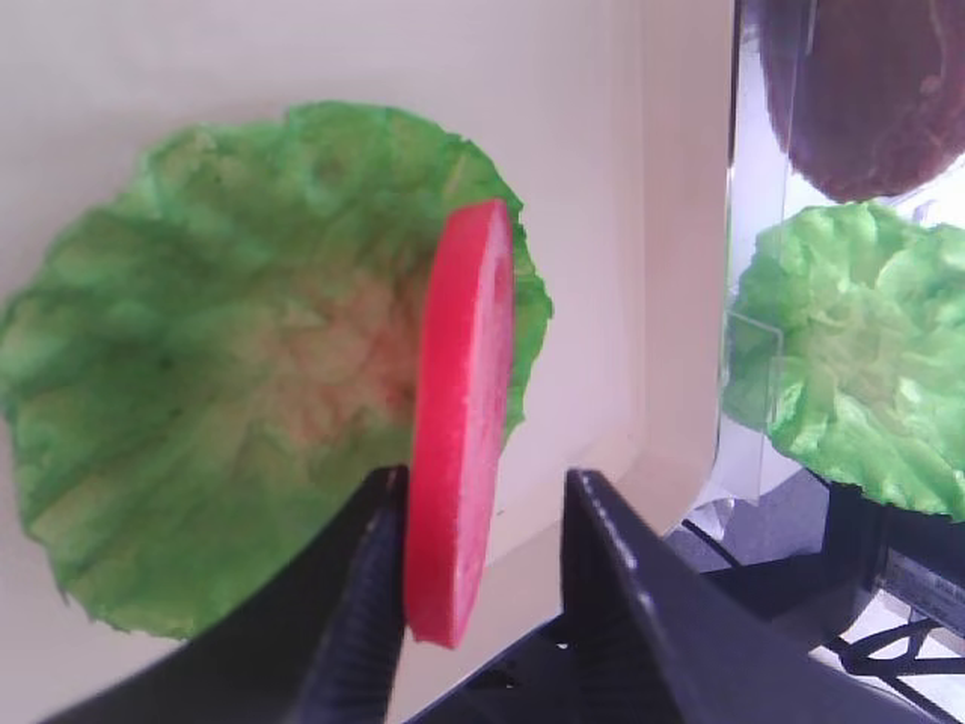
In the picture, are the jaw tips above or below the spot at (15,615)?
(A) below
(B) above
B
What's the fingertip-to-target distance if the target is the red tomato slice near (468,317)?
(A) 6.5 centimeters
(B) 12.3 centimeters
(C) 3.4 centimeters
C
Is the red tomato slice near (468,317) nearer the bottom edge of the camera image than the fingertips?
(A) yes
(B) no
B
